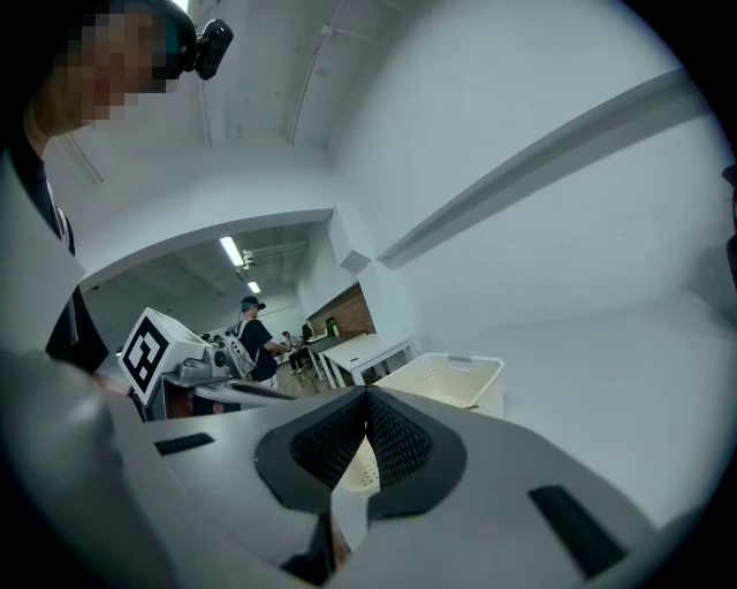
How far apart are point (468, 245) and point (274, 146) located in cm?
212.5

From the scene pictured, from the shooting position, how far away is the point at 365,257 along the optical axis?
1.549m

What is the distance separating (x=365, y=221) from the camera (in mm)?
1522

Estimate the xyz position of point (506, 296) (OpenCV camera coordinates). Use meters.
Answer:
(0.766, -0.005, 0.825)

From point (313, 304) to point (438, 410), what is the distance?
418.5cm

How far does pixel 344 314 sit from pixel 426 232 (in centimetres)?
209.4

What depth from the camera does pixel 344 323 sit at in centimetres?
305.0

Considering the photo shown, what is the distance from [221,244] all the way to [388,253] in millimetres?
2524

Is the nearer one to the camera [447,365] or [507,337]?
[447,365]

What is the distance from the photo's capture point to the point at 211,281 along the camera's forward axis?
361.0cm

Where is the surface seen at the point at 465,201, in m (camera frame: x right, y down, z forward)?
(0.571, -0.562, 0.872)

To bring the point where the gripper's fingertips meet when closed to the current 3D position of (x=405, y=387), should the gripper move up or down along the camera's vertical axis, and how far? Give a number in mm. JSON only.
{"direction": "down", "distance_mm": 198}

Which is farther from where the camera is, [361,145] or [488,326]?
[361,145]

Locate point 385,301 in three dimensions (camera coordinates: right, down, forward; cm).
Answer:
(14.6, 4.4, 154.2)

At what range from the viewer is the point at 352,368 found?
3.546ft

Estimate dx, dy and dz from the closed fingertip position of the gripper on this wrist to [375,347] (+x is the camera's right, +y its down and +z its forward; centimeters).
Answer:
(6.4, 35.8, 126.2)

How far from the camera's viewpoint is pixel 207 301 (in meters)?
4.032

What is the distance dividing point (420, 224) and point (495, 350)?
0.862 metres

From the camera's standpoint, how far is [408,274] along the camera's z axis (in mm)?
1446

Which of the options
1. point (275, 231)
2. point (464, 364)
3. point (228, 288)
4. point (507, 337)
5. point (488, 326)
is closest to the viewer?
point (464, 364)

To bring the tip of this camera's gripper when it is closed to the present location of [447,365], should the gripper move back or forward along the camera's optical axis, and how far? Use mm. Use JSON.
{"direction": "forward", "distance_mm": 321}

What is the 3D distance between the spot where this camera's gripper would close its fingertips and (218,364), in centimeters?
16.2

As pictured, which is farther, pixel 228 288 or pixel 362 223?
pixel 228 288

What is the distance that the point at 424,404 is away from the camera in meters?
0.086

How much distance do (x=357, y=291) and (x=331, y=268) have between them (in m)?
0.631

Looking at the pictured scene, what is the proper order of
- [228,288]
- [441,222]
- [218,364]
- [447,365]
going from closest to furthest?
[218,364] < [447,365] < [441,222] < [228,288]

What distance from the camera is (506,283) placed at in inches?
31.95
